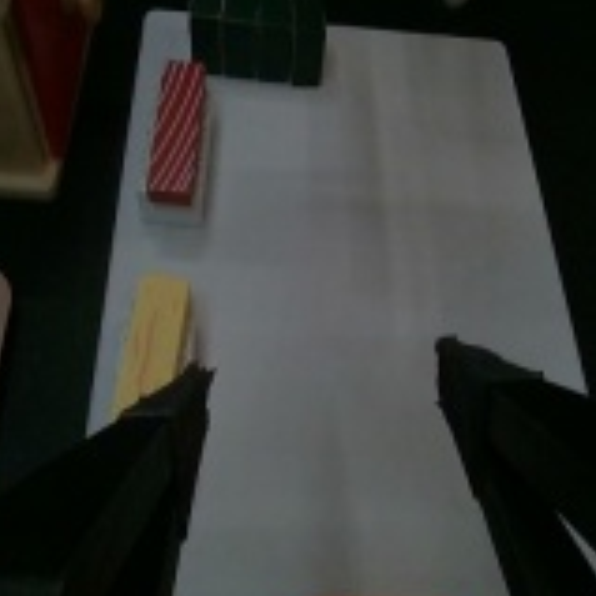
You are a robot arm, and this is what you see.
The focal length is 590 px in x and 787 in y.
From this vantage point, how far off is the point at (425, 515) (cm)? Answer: Relative to the camera, the point at (425, 515) sits at a depth of 30.9 cm.
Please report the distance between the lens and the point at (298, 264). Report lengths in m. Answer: From the lens, the point at (298, 264) is about 0.363 m away.
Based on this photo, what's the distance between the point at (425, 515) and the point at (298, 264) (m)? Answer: A straight line from the point at (425, 515) to the point at (298, 264) would be 0.133 m long.
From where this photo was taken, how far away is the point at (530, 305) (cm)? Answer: From where the picture was taken, the point at (530, 305) is about 36.5 cm away.
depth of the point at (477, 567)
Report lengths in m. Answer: Seen from the camera, the point at (477, 567) lies at a depth of 0.301 m.
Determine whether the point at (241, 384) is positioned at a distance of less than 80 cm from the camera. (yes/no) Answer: yes
